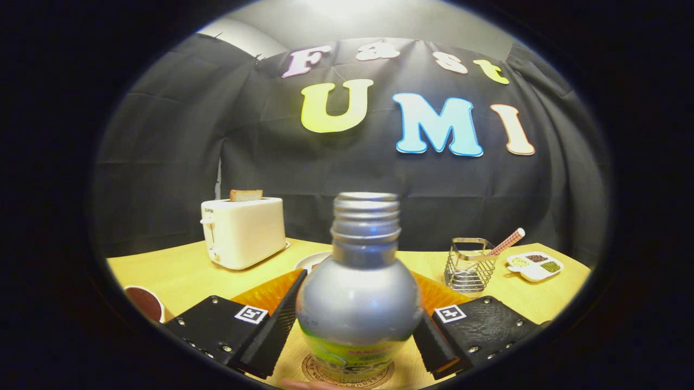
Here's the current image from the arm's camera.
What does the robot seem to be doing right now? It seems to be picking up or setting down an object on the table with its gripper.
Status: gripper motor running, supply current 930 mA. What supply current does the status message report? The reported supply current is 930 mA.
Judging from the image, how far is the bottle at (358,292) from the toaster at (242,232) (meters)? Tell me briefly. The straight-line distance between the bottle at (358,292) and the toaster at (242,232) is 0.337m.
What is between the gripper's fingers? A silvery metal bottle
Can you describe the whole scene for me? A gripper reaches over a light wooden table with a silvery bottle between its jaws. A white toaster with bread in it sits on the left, and a wire basket and a white dish with compartments are on the right. Behind the table hangs a black curtain with colourful letters spelling "Fast UMI".
